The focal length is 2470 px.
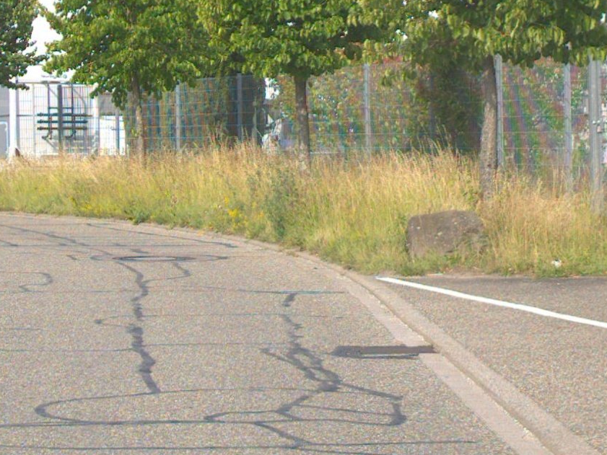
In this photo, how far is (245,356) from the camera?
15273 millimetres

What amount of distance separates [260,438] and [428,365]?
349cm

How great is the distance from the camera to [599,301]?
1836cm

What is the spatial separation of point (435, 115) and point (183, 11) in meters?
4.40

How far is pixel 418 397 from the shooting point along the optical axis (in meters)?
13.4

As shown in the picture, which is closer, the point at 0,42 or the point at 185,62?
the point at 185,62

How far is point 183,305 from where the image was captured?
63.1ft

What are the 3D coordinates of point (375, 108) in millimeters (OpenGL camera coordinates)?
(1140, 1875, -39257)

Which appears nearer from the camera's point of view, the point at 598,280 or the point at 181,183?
the point at 598,280

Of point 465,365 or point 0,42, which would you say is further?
point 0,42

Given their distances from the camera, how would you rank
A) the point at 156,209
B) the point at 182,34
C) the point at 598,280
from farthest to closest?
the point at 182,34 → the point at 156,209 → the point at 598,280

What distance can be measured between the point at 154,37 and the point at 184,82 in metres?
0.89

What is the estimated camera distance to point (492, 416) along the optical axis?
496 inches

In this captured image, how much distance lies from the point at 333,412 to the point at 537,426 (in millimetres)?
1139

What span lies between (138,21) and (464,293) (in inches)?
720

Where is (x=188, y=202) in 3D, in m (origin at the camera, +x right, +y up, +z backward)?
(-1.57, 0.34, -33.84)

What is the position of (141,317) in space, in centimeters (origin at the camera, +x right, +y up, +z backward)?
(-119, -66, -1811)

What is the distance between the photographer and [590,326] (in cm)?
1667

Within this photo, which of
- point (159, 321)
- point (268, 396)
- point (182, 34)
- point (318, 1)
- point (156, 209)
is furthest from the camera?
point (182, 34)

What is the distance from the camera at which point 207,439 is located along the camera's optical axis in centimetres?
1159

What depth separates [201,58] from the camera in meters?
37.7

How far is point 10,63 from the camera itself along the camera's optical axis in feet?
146

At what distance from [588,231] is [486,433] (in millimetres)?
10758
